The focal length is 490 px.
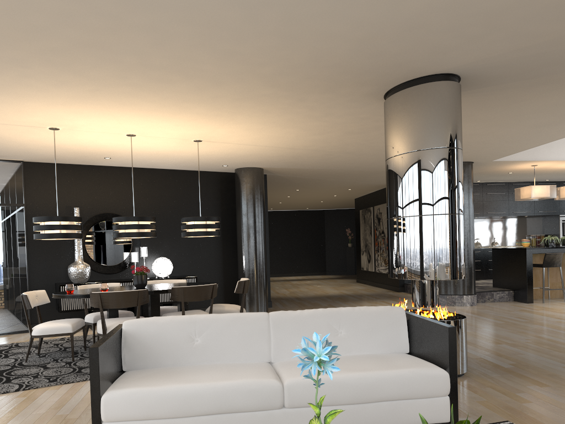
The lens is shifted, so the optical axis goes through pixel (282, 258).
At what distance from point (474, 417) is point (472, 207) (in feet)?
21.6

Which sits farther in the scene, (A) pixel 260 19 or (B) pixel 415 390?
(A) pixel 260 19

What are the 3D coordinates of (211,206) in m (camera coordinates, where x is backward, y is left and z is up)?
(-9.36, 1.37, 1.00)

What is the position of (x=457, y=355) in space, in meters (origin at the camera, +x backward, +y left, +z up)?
(-4.40, -1.58, -0.88)

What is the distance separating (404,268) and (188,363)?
2369mm

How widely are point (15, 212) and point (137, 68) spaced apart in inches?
192

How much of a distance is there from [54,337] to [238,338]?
16.8ft

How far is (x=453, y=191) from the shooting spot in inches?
172

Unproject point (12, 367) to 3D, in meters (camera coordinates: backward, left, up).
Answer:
(-5.32, 2.95, -1.19)

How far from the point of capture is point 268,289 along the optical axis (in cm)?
1001

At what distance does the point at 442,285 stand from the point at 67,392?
23.5 feet

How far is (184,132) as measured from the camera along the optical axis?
20.3ft

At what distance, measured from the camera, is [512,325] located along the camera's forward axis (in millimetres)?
7037

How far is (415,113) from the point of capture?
14.6ft

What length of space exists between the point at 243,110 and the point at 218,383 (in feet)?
11.5

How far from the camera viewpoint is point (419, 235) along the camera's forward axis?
4473 millimetres

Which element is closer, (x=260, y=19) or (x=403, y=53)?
(x=260, y=19)

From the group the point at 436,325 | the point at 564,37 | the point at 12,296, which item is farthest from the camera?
the point at 12,296

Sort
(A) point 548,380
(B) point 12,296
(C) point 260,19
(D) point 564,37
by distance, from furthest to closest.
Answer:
1. (B) point 12,296
2. (A) point 548,380
3. (D) point 564,37
4. (C) point 260,19

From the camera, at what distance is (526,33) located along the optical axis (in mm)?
3547

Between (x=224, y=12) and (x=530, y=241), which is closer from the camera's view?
(x=224, y=12)

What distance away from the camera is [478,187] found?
1249 cm

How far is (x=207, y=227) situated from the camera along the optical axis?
21.3ft
